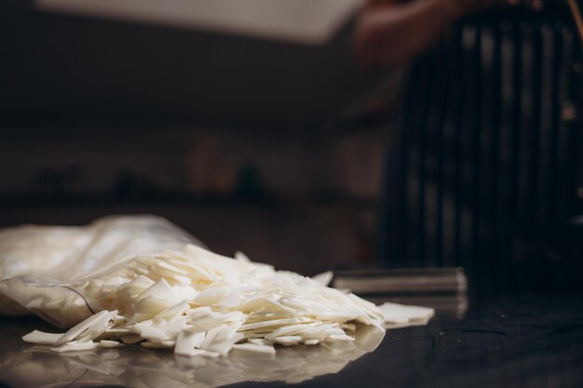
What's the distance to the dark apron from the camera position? 1.30 m
